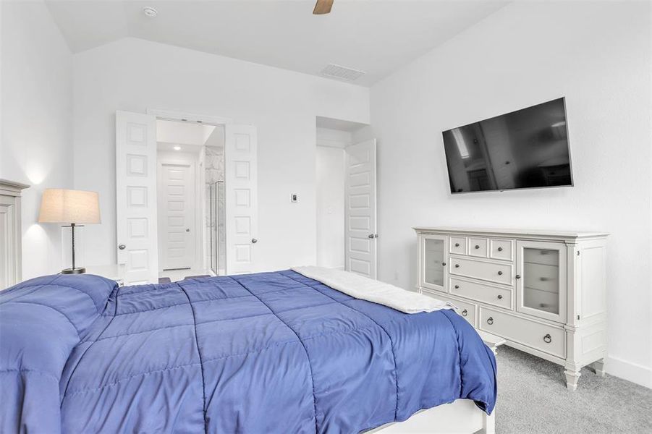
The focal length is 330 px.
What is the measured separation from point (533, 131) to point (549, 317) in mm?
1475

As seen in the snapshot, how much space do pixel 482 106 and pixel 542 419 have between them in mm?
2747

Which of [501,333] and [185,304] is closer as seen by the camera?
[185,304]

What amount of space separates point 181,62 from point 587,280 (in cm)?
442

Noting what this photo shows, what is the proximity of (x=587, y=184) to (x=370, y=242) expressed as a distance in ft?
8.91

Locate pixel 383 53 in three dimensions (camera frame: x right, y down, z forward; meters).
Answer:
(0.69, -1.98, 3.96)

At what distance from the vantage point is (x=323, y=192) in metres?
6.18

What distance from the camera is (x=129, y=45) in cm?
354

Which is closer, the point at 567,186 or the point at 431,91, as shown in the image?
the point at 567,186

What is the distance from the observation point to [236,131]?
3992mm

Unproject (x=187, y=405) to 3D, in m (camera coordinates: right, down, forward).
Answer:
(-0.43, 0.59, 1.01)

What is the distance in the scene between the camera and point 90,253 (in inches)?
132

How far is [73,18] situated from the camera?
2.77 m

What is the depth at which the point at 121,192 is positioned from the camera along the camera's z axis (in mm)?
3385

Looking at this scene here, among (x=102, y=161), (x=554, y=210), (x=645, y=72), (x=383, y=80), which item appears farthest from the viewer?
(x=383, y=80)

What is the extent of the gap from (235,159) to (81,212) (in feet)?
6.04

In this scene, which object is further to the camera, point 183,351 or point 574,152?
point 574,152

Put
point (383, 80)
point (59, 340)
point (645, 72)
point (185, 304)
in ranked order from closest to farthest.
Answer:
point (59, 340) < point (185, 304) < point (645, 72) < point (383, 80)

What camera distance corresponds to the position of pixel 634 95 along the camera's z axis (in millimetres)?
2273

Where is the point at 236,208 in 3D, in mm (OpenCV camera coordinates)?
(-1096, -102, 3980)

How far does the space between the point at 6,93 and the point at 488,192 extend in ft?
12.3

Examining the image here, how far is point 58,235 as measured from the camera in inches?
114

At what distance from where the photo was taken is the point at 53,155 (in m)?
2.71
